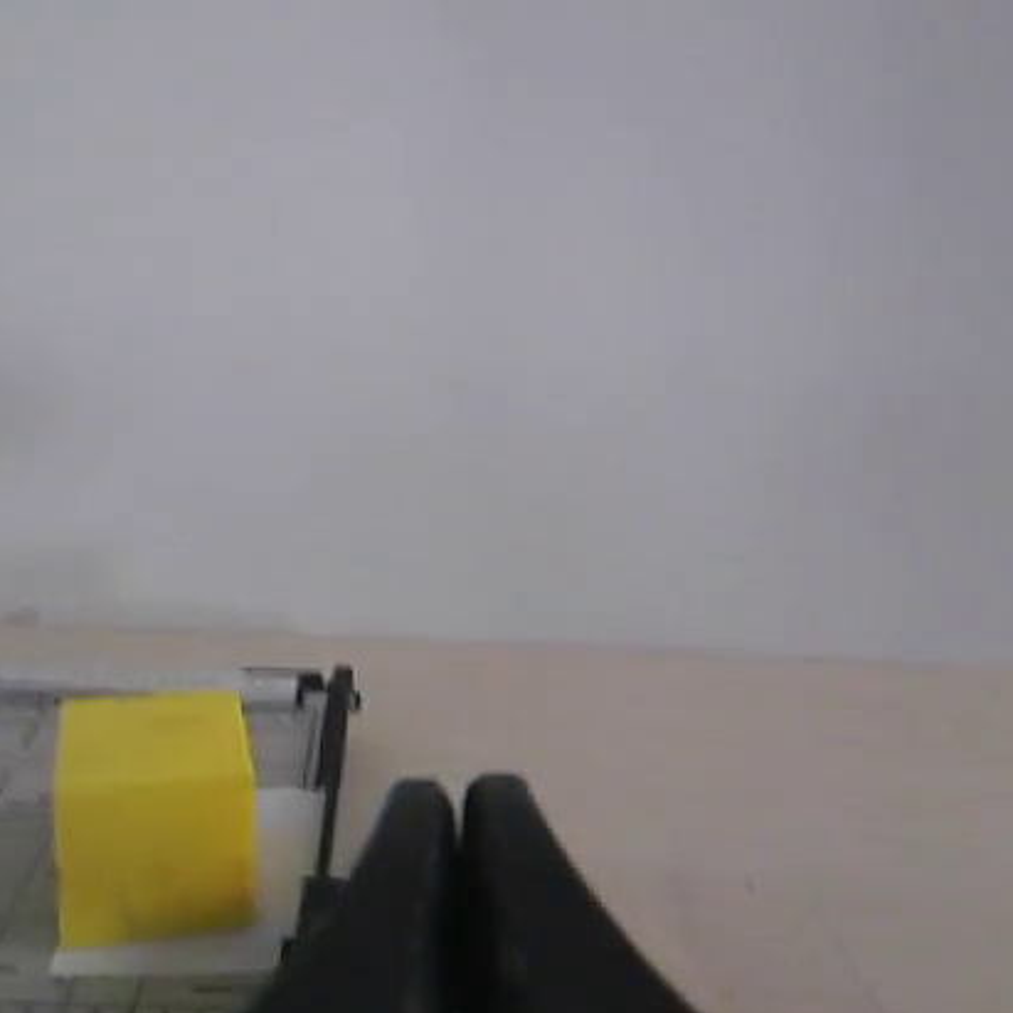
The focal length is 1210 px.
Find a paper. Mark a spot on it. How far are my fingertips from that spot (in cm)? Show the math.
Where the fingertips would meet: at (457, 863), depth ~ 12.0 cm
Paper: at (154, 789), depth ~ 37.9 cm
Forward = object depth - fingertip depth = 37.9 - 12.0 = 25.9 cm
Right of the fingertips ~ -9.6 cm
Down from the fingertips ~ 4.6 cm
Total distance = sqrt(forward**2 + right**2 + down**2) = sqrt(25.9**2 + (-9.6)**2 + 4.6**2) = 28.0 cm
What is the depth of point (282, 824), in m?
0.463
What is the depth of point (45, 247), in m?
0.630
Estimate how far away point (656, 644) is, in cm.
71.9
